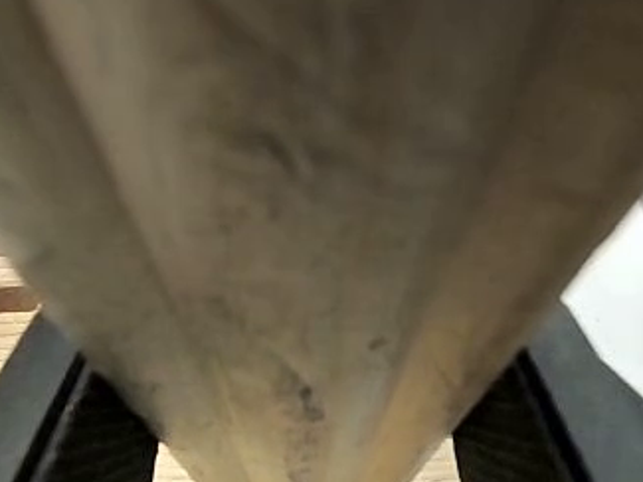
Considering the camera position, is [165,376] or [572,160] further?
[165,376]

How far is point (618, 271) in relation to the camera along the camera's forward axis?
0.29m

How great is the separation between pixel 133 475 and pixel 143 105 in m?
0.05

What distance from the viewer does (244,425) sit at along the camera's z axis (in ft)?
0.24

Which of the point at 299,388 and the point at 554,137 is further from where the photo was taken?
the point at 299,388

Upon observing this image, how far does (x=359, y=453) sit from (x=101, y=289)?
0.04 metres

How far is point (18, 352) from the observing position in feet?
0.21

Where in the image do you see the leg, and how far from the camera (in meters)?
[268, 74], 0.039 meters

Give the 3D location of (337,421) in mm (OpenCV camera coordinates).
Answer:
(2, 21, 71)

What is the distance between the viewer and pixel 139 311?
5.8 centimetres

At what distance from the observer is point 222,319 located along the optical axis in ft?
0.19

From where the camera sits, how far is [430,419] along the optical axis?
7.3 cm

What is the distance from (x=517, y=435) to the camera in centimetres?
6.6

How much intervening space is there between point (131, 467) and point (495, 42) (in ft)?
0.21

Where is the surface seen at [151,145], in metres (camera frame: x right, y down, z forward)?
(-0.012, -0.007, 0.043)

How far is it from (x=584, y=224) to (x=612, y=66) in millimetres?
15

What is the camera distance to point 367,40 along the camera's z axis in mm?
37
